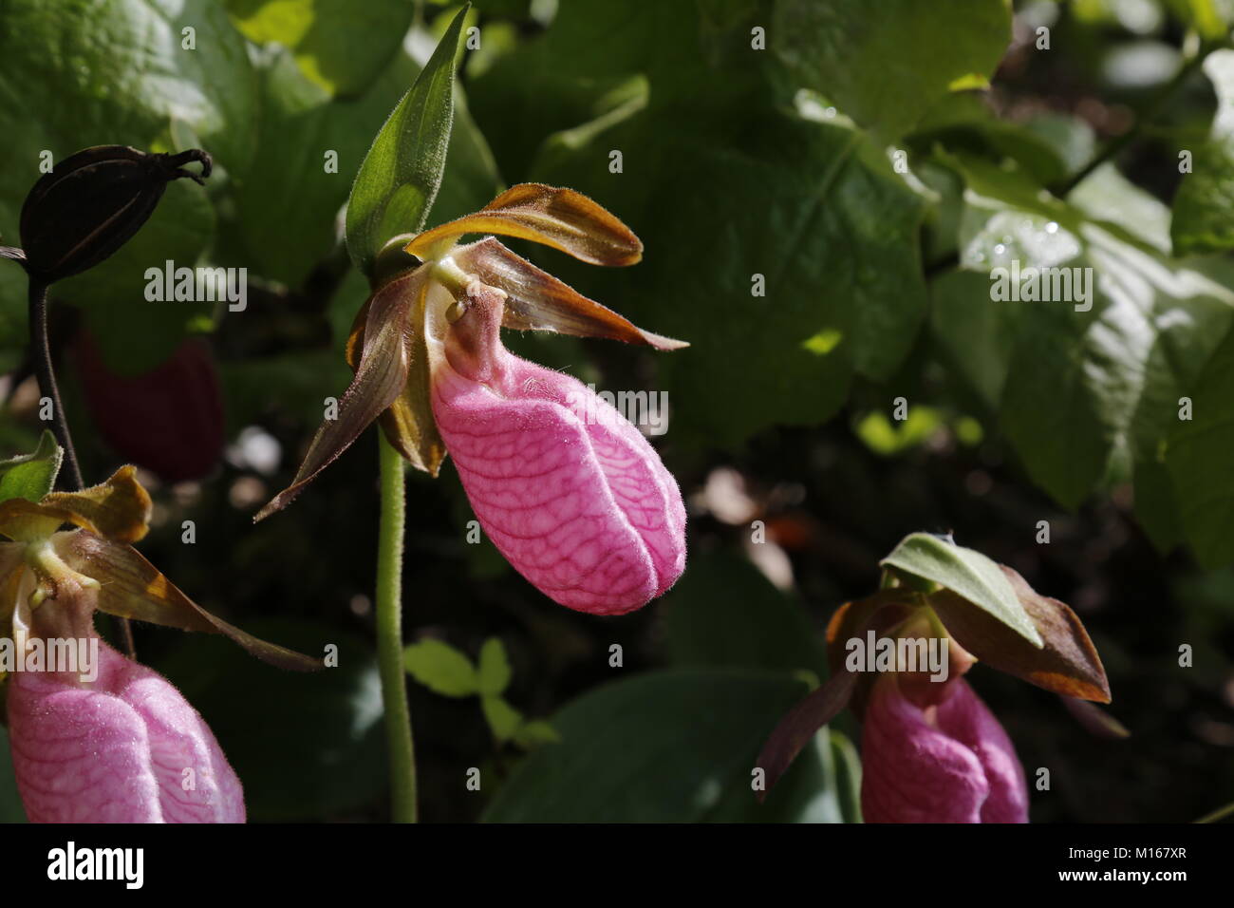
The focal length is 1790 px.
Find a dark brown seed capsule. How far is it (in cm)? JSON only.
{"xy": [95, 206], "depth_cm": 26.2}
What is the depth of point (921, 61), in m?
0.318
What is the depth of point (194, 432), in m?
0.403
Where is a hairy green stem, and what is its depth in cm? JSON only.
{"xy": [395, 640], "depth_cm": 30.3}
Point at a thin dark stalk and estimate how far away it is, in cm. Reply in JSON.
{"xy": [60, 414], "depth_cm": 27.8}
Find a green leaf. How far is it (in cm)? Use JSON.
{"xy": [658, 754], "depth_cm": 33.8}
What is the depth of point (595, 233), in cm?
27.9
